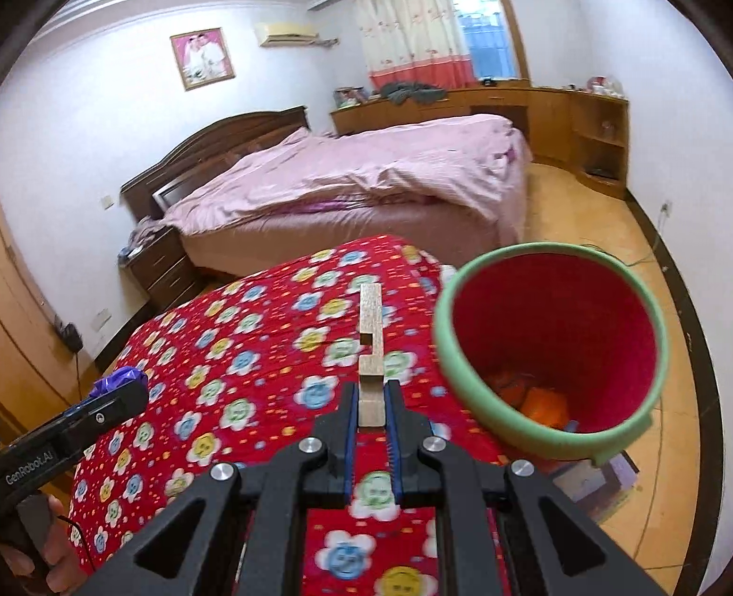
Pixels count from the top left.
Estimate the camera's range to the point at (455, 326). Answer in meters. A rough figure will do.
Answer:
around 0.28 meters
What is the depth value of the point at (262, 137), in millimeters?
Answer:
around 2323 millimeters
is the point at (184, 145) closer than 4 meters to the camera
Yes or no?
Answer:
yes
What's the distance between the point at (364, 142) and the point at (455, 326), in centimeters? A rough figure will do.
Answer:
around 182 centimeters
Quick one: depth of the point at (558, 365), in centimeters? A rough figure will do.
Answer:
around 36 centimeters
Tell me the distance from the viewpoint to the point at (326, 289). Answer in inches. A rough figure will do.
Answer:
around 15 inches
